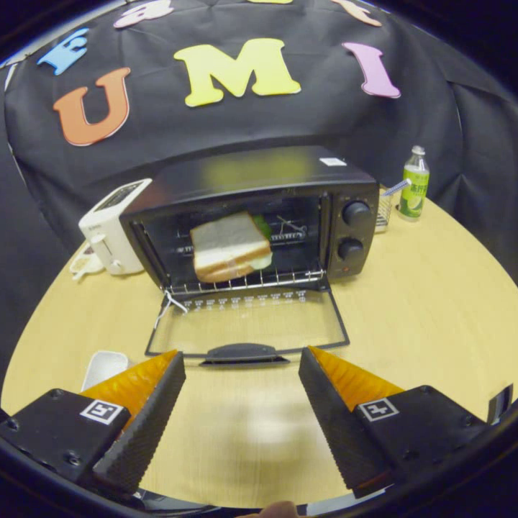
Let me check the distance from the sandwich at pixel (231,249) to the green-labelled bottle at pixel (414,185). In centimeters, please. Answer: Straight line: 42.1 cm.
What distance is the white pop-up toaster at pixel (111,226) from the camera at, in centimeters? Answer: Estimated at 36.1 cm.
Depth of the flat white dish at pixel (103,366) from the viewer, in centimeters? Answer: About 26.6 cm.
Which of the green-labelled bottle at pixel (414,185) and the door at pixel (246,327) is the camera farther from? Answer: The green-labelled bottle, I'd say.
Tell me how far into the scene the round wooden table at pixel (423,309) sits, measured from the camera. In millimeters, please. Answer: Maybe 267 mm.
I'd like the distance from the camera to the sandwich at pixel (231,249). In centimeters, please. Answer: I'd say 30.9 cm.
